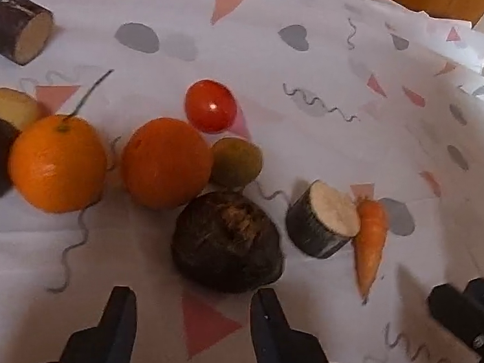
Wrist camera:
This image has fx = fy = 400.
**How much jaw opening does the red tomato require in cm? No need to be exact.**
Somewhere near 3cm.

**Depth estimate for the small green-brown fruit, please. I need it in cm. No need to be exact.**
Roughly 19cm.

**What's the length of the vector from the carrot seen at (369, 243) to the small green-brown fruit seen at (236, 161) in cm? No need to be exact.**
Looks like 8cm.

